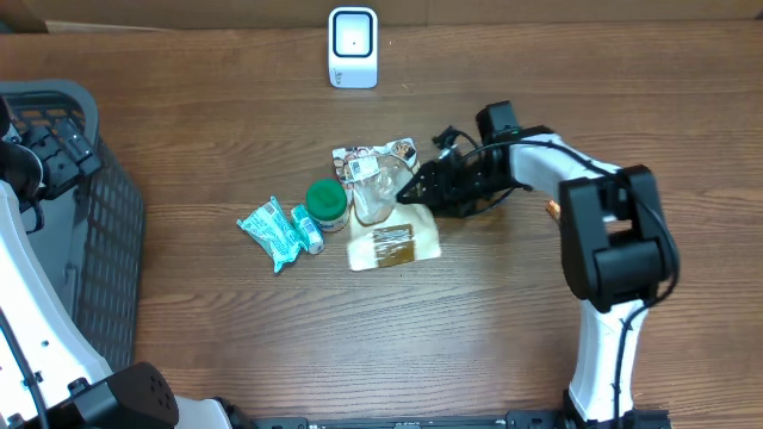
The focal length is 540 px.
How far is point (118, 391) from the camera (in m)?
0.391
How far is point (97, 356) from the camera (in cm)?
42.1
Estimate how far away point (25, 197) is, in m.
0.544
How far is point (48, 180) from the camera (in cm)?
56.8
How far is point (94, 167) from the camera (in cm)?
60.2
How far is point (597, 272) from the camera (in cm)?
54.0
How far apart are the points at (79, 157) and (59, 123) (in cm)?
4.5
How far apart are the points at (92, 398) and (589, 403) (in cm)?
54.0
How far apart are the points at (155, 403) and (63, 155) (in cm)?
29.6
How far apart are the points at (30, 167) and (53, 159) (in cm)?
5.4
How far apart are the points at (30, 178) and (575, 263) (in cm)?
54.6
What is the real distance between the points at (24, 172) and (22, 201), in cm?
7.0
